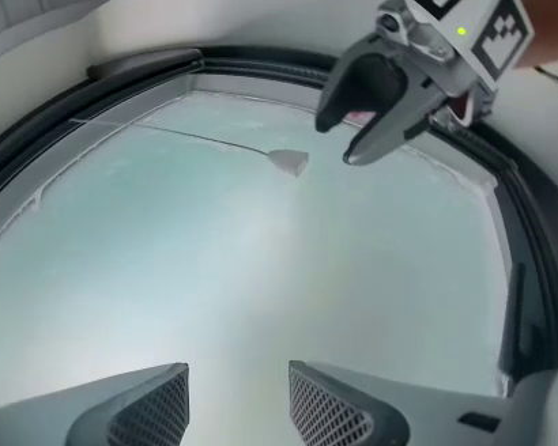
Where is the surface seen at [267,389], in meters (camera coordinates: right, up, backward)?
(-0.004, -0.113, -0.111)

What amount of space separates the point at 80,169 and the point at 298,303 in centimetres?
41.4

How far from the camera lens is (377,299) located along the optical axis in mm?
171

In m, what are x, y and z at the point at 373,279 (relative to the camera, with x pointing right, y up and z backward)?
(0.090, -0.050, -0.185)

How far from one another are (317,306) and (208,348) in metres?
0.094

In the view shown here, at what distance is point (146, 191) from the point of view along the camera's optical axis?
23.4 cm

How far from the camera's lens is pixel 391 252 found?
21.1cm

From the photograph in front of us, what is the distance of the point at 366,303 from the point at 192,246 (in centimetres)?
16.9

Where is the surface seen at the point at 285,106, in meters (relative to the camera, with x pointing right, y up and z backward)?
(0.019, 0.258, -0.448)

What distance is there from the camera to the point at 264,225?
21.3 cm

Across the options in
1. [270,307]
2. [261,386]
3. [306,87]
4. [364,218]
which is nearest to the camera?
[261,386]

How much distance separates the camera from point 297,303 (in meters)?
0.160

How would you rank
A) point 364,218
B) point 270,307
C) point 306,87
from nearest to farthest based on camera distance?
point 270,307 < point 364,218 < point 306,87

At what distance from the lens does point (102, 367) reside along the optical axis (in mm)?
99

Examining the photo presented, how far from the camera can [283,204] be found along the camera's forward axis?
23.6 centimetres

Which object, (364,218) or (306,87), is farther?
(306,87)

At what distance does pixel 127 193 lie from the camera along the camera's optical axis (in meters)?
0.229

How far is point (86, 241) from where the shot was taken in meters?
0.175

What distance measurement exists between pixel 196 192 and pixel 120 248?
108 millimetres

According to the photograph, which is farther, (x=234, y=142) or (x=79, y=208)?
(x=234, y=142)

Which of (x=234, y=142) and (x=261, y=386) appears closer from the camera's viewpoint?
(x=261, y=386)

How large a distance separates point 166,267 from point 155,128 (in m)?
0.328

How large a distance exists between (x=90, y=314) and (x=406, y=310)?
29.2 cm
